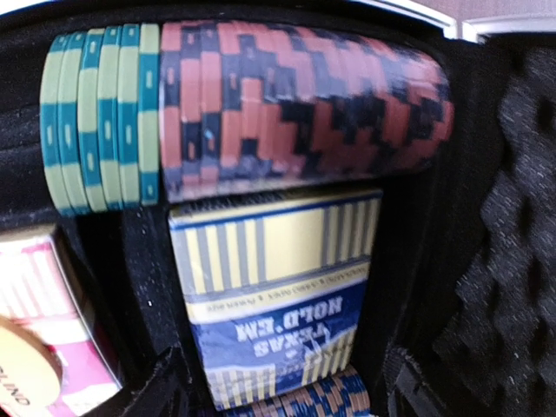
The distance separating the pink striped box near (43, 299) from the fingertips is 0.08 m.
